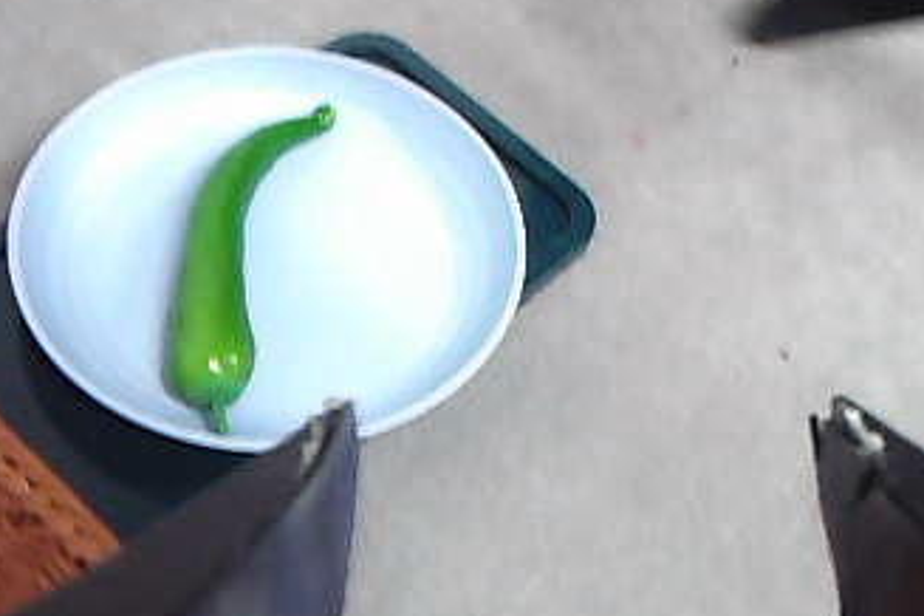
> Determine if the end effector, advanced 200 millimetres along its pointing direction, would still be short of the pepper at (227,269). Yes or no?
yes
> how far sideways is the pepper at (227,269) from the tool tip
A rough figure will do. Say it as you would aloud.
one hundred forty-seven millimetres to the left
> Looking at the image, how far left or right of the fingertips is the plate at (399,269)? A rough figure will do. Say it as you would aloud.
eighty-four millimetres to the left
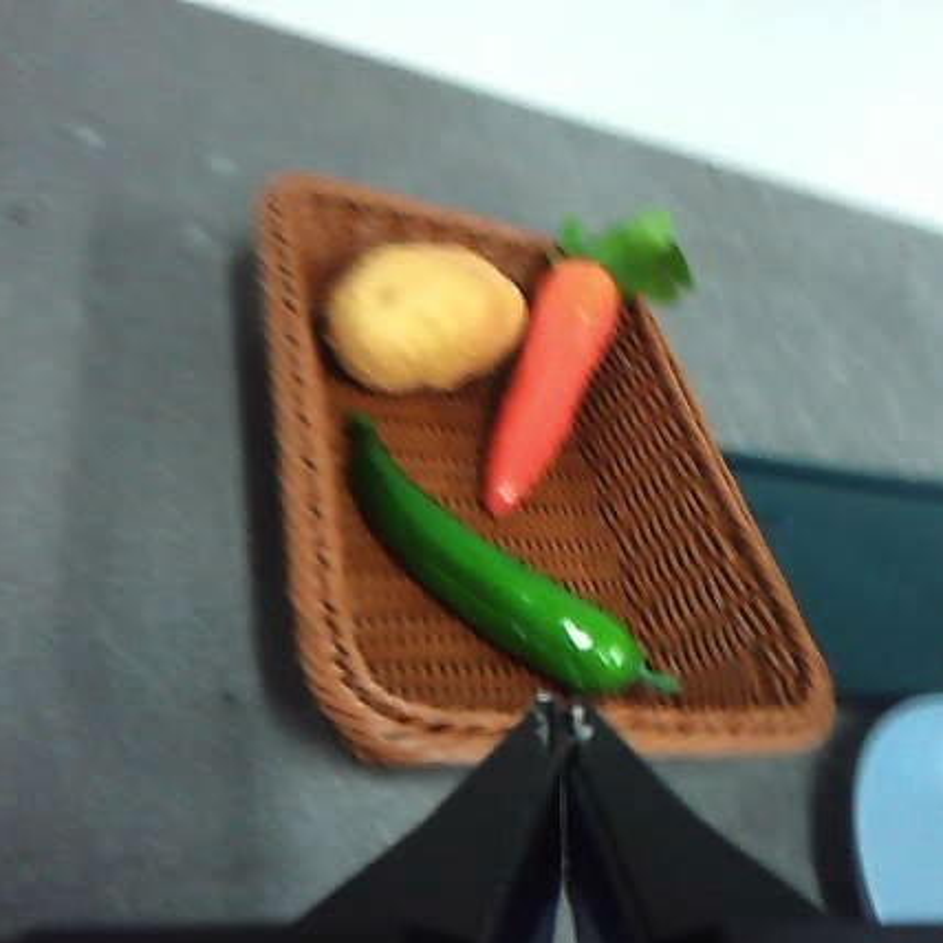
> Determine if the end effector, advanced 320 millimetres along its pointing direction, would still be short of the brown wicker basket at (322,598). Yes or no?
no
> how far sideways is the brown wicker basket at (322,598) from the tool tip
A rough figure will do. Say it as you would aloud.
seventy-one millimetres to the left
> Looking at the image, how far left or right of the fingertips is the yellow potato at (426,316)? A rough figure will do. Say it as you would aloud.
fifty-seven millimetres to the left
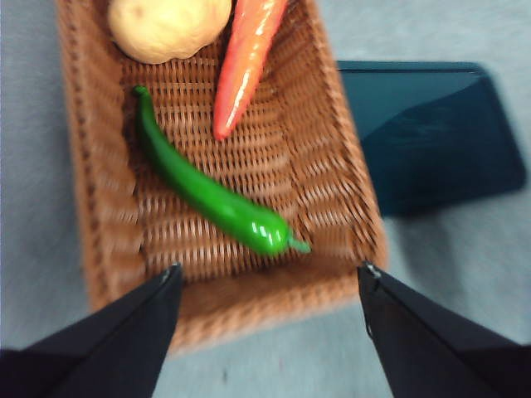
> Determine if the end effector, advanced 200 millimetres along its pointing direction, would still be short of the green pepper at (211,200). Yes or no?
no
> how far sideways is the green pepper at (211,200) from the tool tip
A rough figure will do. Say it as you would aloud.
forty-two millimetres to the left
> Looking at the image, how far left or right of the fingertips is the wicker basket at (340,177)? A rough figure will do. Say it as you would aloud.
fifty-three millimetres to the right
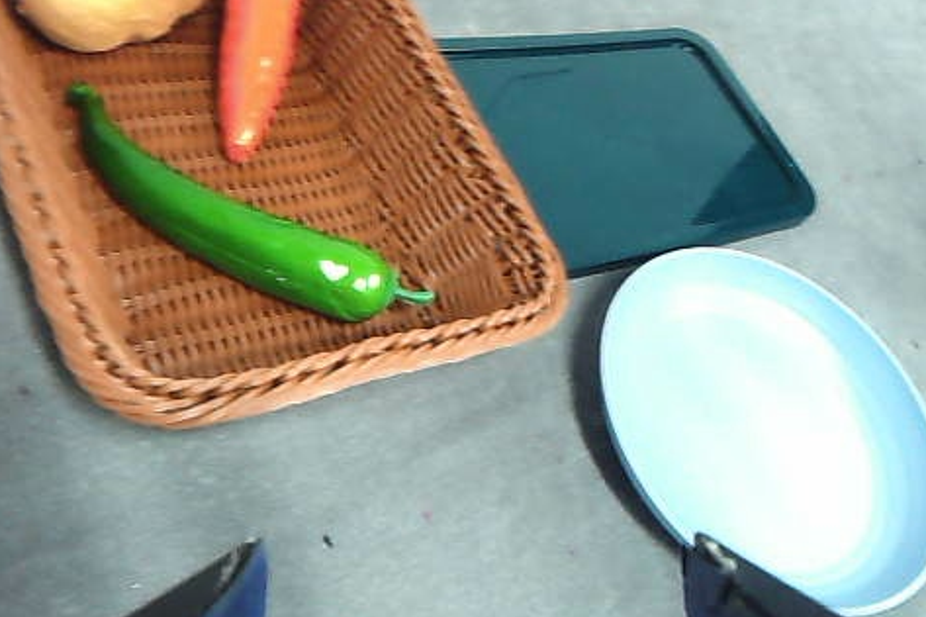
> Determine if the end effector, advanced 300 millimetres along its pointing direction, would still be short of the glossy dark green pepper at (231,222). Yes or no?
no
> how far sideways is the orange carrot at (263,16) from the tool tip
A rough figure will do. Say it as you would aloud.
ninety-six millimetres to the left
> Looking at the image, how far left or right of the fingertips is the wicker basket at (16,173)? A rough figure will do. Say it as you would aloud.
one hundred fifty-four millimetres to the left
